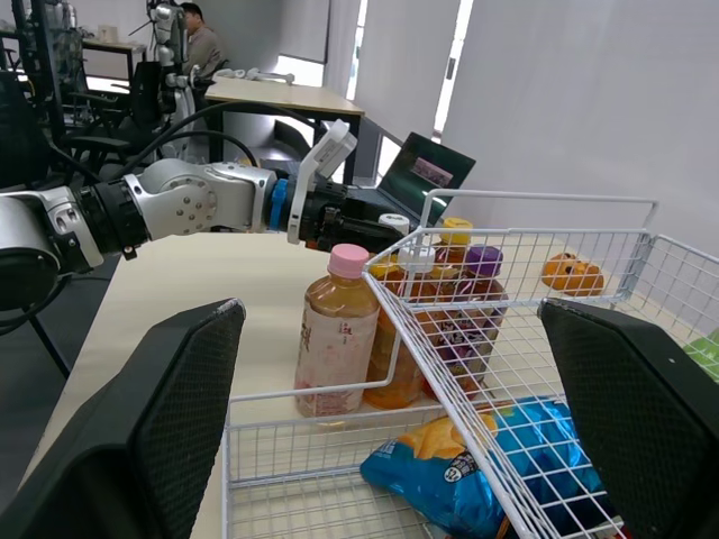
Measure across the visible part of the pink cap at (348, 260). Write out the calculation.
True size ≈ 2.8 cm
Opposite edges: (344, 278), (352, 245)
Size in the image = √((352 - 344)² + (278 - 245)²) = 34 px
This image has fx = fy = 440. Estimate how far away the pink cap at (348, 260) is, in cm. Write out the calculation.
Depth = focal length × true size / size in the image = 440 × 2.8 / 34 = 36.2 cm
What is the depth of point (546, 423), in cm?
27.4
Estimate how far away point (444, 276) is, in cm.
37.2
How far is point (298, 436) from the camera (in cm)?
36.7
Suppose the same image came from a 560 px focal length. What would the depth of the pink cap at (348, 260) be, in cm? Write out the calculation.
Depth = focal length × true size / size in the image = 560 × 2.8 / 34 = 46.1 cm
